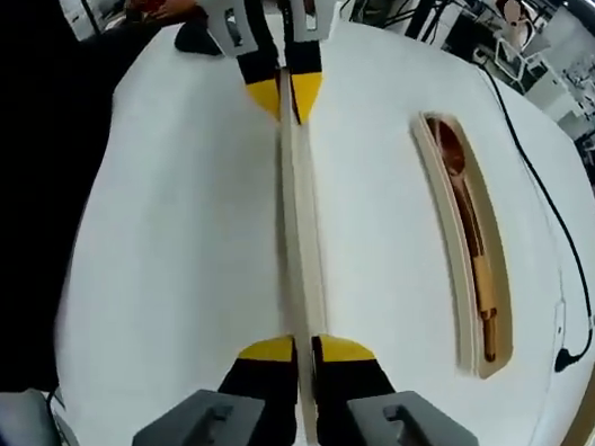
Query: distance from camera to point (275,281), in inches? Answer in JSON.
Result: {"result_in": 5.7}
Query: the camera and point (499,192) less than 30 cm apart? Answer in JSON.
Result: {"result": true}
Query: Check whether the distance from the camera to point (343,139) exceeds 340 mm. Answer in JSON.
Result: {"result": false}
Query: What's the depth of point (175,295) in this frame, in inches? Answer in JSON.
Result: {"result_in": 5.3}
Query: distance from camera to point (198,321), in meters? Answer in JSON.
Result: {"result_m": 0.132}
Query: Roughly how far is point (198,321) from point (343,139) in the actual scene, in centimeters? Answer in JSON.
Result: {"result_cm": 17.2}
